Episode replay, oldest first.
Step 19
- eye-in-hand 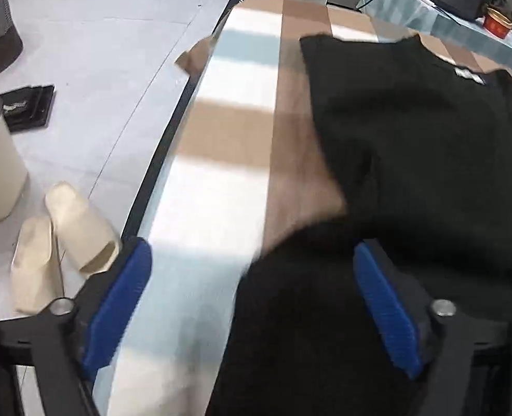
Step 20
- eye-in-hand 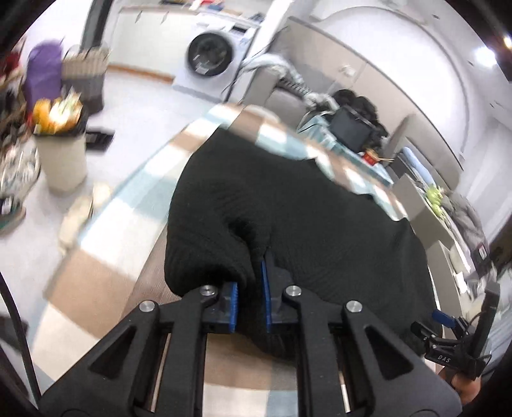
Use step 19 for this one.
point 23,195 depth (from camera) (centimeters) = 74.8
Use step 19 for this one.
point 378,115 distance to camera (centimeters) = 25.8
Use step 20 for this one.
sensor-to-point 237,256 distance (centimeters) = 9.4
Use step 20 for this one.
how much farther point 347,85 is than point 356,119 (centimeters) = 102.6
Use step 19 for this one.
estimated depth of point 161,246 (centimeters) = 18.8
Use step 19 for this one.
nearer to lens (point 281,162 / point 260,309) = point 260,309
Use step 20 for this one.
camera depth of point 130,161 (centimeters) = 100.3
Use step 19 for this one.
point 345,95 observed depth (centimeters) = 26.3
